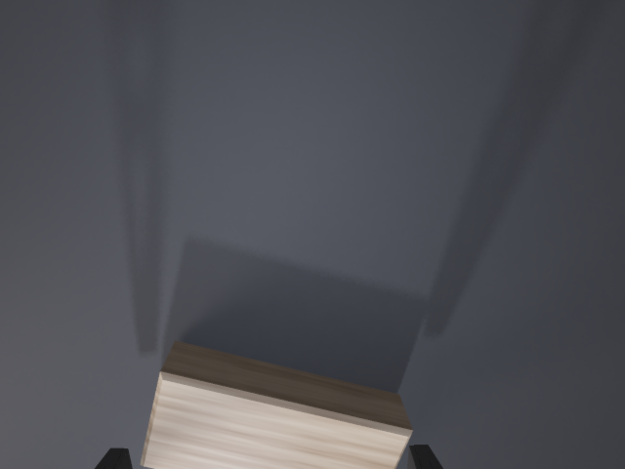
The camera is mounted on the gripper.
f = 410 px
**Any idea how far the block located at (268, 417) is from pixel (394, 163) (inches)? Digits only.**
2.7

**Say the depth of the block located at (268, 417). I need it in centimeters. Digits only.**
10.2

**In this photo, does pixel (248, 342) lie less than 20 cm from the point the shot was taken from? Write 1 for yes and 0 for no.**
1

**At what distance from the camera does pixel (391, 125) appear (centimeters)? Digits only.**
9.8

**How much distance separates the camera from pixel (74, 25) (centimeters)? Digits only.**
8.7

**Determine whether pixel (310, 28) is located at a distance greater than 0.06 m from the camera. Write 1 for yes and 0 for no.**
1

